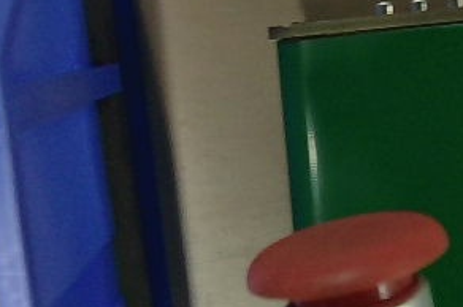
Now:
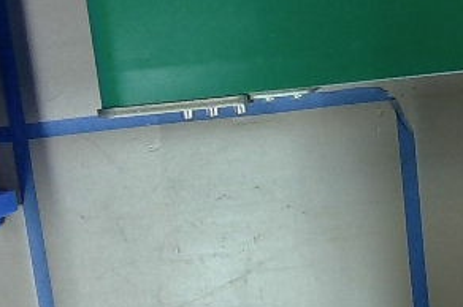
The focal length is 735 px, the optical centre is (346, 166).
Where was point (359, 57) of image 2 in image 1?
out of view
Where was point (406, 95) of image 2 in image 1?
out of view
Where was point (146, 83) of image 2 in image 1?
out of view
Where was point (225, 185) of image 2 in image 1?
out of view
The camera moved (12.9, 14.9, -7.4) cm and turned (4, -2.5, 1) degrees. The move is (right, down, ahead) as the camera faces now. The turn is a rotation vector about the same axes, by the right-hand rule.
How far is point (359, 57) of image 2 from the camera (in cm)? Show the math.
In image 1: out of view, so can't triangulate
Estimated depth ~ 38.5 cm
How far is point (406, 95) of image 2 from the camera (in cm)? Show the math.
In image 1: out of view, so can't triangulate
Estimated depth ~ 45.4 cm
